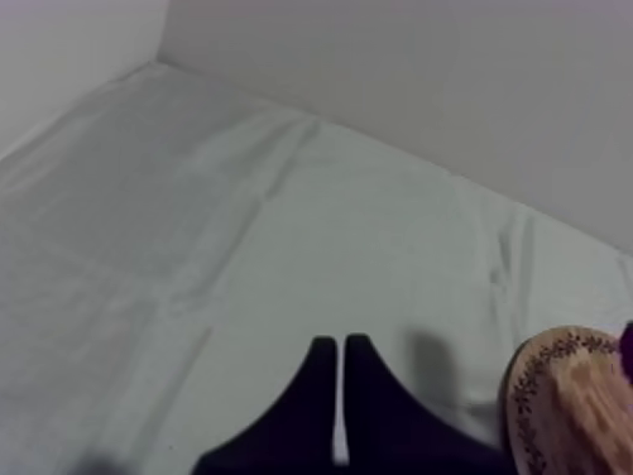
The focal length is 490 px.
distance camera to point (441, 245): 518 millimeters
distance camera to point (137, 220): 416 millimeters
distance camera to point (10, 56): 399 millimeters
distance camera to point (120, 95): 580 millimeters
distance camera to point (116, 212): 416 millimeters
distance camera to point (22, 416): 246 millimeters
